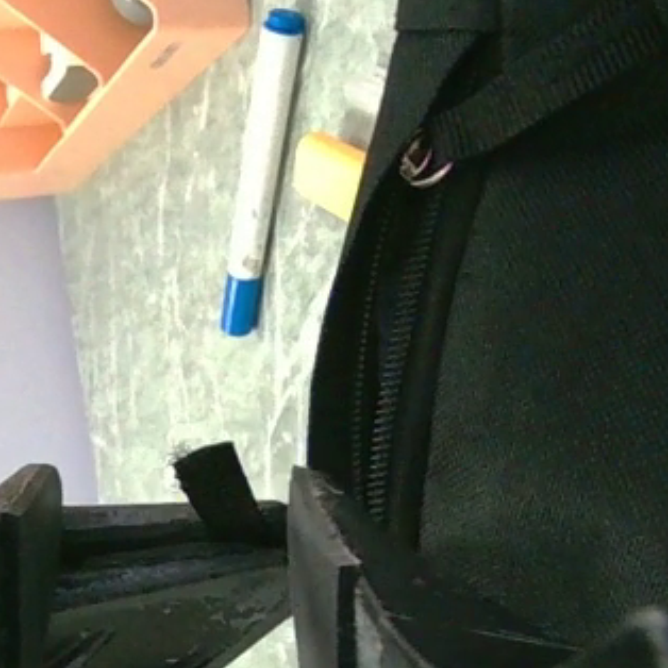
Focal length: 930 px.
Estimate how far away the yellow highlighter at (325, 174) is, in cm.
32.3
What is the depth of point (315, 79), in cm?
34.5
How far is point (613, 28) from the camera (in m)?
0.143
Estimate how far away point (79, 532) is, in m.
0.153
